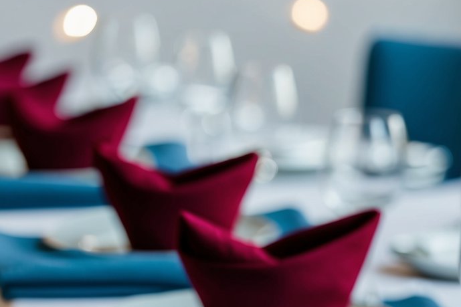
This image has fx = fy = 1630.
**I want to know how far the point at (223, 297) is from the camera. (Unit: feet) Just the number.**
4.8

**The wine glass at pixel (364, 158) is how far from the point at (223, 297) in feet? Just the number.**
1.3

**What's the camera depth reading for the wine glass at pixel (364, 158) in feet? Just the number.**
5.9

**Looking at this photo, what's the depth of the point at (357, 241) in feet? Just the number.**
4.9

**How far into the scene is the point at (211, 284), counting from the camera in feet? Just the number.**
4.8

**Give an estimate of the distance between the point at (211, 284) and the point at (357, 241). (Unit: feet) Just the number.**
0.5

**3.3 ft — is the point at (273, 83) closer than that to the camera?**
No.

